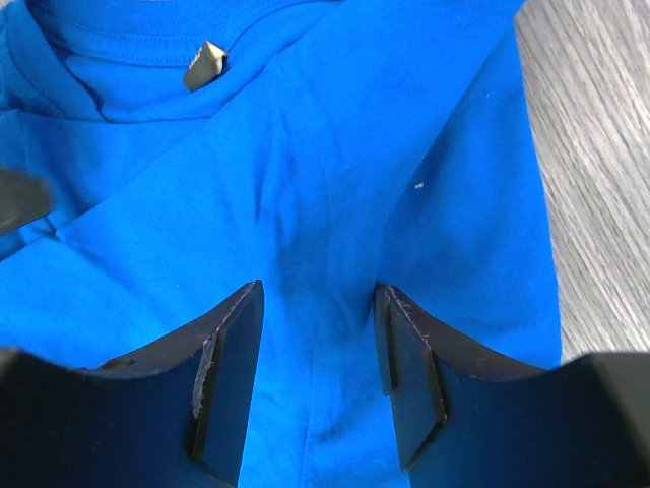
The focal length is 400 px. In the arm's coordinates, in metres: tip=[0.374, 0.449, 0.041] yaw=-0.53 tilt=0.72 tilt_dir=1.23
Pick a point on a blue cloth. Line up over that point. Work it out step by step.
Blue cloth: pixel (358, 153)
Going straight down, the gripper lands at: (322, 286)
Offset right in the picture ≈ 0.013 m
Offset up in the picture ≈ 0.051 m
Picture right, in the arm's axes = (cos(yaw), sin(yaw)) = (cos(-0.53), sin(-0.53)) = (0.863, -0.506)
Picture up, in the arm's axes = (-sin(yaw), cos(yaw)) = (0.506, 0.863)
Move = offset right × picture right + offset up × picture up = 0.013 × (0.863, -0.506) + 0.051 × (0.506, 0.863) = (0.037, 0.037) m
Target = tip + move = (0.374, 0.449) + (0.037, 0.037) = (0.411, 0.486) m
Length of the move = √(0.037² + 0.037²) = 0.052 m
Already lined up (within 0.02 m)? 0.052 ≥ 0.02, so no
